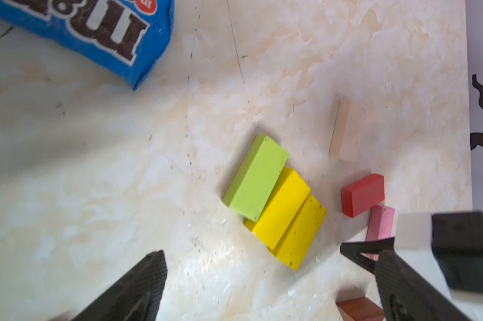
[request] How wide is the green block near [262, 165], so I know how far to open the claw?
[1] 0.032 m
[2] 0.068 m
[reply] 1
